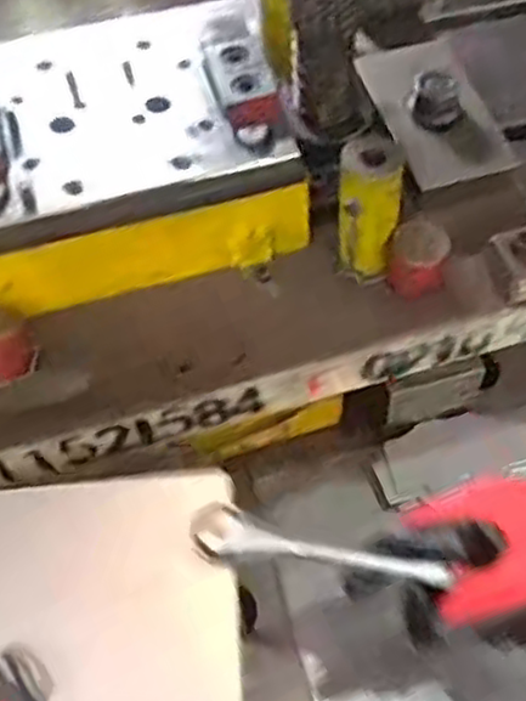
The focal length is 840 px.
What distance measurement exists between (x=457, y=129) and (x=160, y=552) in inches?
16.06

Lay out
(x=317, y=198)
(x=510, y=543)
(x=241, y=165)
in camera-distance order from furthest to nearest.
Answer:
(x=317, y=198) → (x=241, y=165) → (x=510, y=543)

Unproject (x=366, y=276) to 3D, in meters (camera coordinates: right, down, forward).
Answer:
(0.074, -0.052, 0.596)

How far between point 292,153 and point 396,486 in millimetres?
263

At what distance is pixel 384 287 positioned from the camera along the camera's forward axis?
1.962 feet

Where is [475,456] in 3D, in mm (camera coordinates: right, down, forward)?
(168, 84, 643)

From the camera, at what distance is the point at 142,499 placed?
1.465 ft

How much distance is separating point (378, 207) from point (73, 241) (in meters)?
0.205

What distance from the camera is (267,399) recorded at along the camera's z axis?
59.1 centimetres

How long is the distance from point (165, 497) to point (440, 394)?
0.269m

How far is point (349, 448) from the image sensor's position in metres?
0.672

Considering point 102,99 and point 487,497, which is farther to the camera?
point 102,99

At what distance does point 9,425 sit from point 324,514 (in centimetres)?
24.7

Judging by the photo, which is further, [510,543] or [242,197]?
[242,197]

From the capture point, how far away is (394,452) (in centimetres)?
65.2

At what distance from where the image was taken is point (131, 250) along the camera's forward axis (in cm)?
58.7

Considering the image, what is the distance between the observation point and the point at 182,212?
0.569m

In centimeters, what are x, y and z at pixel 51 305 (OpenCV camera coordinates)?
(-14.3, -2.9, 58.8)

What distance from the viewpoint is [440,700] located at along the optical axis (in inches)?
22.12

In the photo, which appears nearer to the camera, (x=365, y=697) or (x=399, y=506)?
(x=365, y=697)

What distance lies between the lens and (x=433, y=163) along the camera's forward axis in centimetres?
66.3

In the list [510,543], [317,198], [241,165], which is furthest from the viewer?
[317,198]

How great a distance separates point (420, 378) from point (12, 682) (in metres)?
0.344
